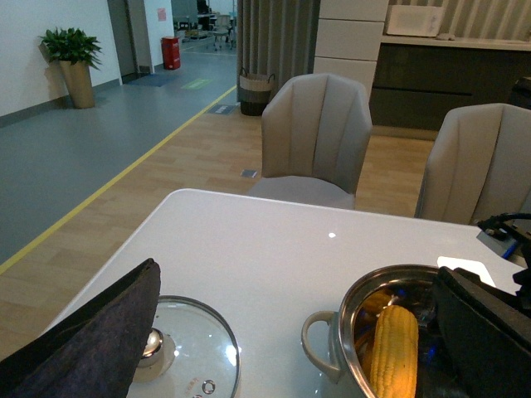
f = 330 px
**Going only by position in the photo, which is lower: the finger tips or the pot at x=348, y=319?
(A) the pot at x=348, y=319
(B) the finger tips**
A

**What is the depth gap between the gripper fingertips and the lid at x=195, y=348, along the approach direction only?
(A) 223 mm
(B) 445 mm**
A

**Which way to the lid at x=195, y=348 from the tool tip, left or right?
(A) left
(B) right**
A

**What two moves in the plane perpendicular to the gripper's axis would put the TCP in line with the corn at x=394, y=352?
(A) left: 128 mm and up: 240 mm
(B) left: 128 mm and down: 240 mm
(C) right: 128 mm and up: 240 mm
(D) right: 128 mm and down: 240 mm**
D

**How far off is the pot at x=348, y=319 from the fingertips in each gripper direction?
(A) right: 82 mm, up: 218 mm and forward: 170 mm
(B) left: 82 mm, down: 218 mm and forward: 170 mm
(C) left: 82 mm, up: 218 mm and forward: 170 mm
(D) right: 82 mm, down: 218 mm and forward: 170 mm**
D

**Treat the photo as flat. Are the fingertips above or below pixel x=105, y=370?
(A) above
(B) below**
A

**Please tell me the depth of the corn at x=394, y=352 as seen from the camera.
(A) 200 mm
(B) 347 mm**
B

